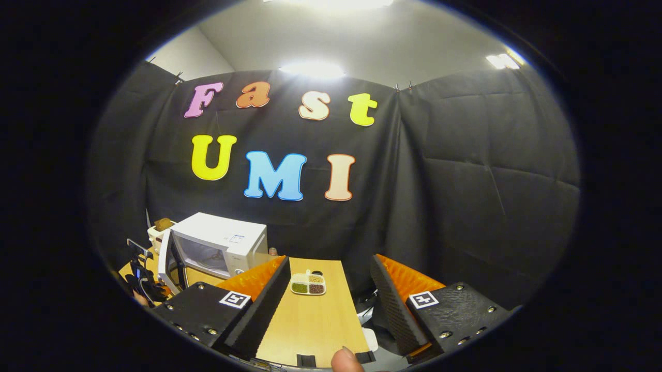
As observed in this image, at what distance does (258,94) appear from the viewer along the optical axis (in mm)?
764

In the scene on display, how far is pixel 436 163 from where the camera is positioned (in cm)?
62.2

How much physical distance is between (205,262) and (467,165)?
1.25 m

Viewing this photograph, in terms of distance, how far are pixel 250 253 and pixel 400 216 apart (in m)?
0.70

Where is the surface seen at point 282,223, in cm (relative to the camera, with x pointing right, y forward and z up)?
(-28.4, 89.4, -21.7)

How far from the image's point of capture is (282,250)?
35.81 inches

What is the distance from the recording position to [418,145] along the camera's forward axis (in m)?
0.74

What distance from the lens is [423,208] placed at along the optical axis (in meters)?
0.68

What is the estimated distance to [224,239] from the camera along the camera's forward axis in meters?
0.52

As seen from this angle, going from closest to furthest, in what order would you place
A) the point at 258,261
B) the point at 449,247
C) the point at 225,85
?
the point at 449,247 < the point at 258,261 < the point at 225,85

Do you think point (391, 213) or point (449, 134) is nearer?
point (449, 134)

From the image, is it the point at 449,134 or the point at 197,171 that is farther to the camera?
the point at 197,171

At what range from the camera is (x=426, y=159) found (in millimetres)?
677

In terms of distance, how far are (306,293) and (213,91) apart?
56.05 inches

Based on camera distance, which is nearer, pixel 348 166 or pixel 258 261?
pixel 258 261

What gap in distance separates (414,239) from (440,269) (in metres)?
0.22

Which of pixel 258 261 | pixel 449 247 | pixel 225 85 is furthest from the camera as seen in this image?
pixel 225 85

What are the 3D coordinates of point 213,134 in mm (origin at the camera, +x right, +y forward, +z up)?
(-710, 752, 380)

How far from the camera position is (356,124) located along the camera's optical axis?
89.0 cm

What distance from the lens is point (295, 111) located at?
2.698 feet

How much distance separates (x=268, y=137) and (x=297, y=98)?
1.028 ft

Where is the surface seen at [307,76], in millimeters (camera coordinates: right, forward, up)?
(-154, 802, 822)

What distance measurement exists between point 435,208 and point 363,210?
437 mm
